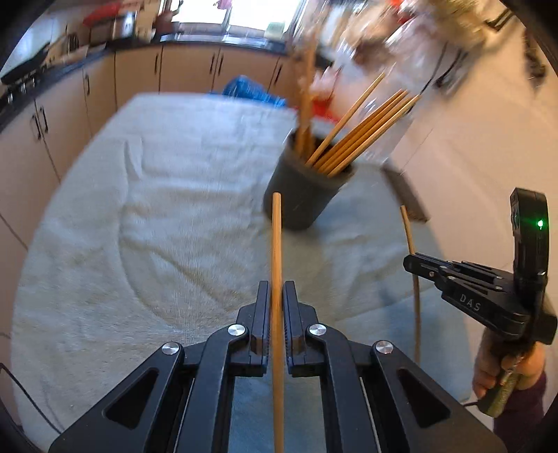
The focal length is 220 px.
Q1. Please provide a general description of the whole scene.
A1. A dark container filled with wooden sticks stands on a smooth grey-blue surface, with cabinets and a window in the background. A black gripper in the foreground holds a thin wooden stick upright. On the right, a person's hand operates a second black gripper, which also holds a stick.

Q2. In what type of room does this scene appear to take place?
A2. The scene appears to take place in a kitchen with pale cabinets and dark countertops.

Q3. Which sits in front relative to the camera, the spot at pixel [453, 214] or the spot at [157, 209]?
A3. spot at [157, 209]

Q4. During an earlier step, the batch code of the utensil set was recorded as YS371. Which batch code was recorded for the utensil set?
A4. YS371

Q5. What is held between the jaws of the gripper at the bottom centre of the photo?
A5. A thin wooden stick

